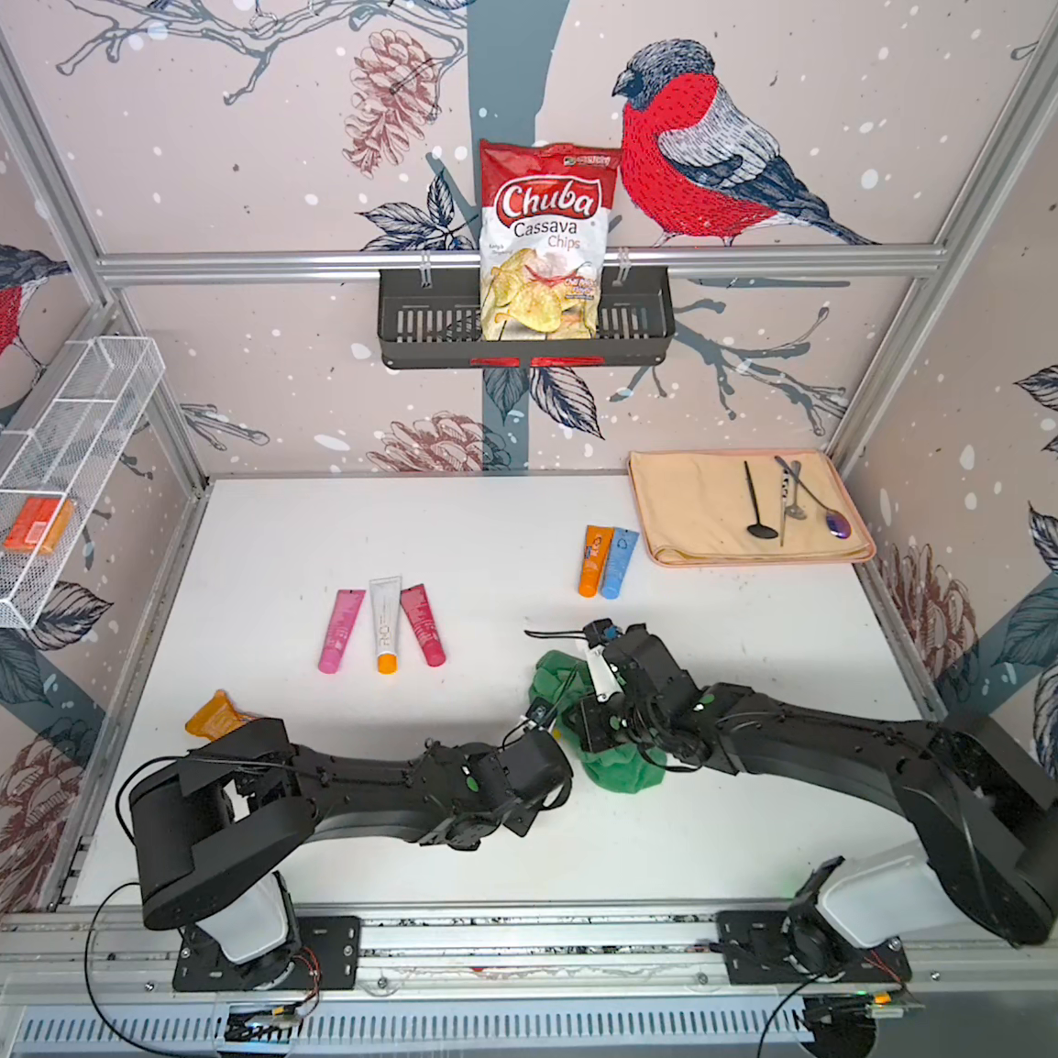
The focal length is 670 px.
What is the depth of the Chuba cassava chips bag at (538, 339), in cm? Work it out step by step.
True size: about 15.5 cm
Endpoints: (481, 340), (596, 338)
Size in the image = sqrt((596 - 481)^2 + (340 - 338)^2) = 115 px
Depth = focal length * true size / size in the image = 670 * 15.5 / 115 = 90.3 cm
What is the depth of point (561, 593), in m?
1.062
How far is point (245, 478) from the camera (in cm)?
126.2
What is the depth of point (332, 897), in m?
0.799
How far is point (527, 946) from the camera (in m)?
0.760
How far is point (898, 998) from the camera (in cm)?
70.8
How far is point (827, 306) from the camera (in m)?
1.054
